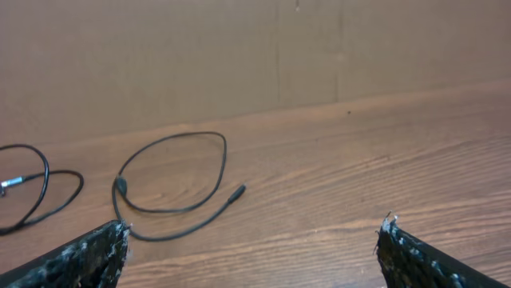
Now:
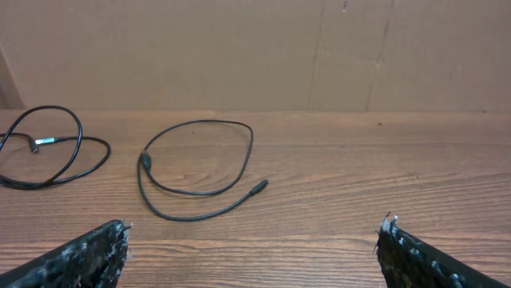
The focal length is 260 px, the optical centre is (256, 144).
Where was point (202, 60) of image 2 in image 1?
[166, 76]
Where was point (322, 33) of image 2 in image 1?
[279, 33]
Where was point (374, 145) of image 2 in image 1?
[345, 134]
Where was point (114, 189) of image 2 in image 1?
[91, 219]
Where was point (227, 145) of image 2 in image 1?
[202, 156]
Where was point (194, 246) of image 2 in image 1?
[177, 264]
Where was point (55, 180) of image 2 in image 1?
[26, 221]
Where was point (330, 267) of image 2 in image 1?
[313, 261]
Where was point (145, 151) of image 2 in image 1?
[119, 176]
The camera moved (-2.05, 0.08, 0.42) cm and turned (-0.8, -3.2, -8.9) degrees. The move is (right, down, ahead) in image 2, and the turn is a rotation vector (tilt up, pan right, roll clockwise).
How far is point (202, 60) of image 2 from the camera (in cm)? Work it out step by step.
Same point in image 1: (166, 76)
Lens distortion: small
With the camera's turn undone = (166, 76) rotated by (0.8, 3.2, 8.9) degrees = (193, 61)
Shift in x = 193 - 202 = -9 px, too small to triangulate
Estimated depth ≈ 56.4 cm
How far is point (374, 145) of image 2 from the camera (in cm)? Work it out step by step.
Same point in image 1: (345, 134)
Lens distortion: small
With the camera's turn undone = (345, 134) rotated by (0.8, 3.2, 8.9) degrees = (362, 145)
Shift in x = 362 - 374 = -12 px
Pixels from centre = 362 - 256 = 106 px
Depth = (focal length × move right - pixels from centre × move ahead) / shift = (260 × (-2.05) - 106 × 0.42) / (-12) = (-533 - 44.52) / (-12) = -577.52 / (-12) = 48.1 cm
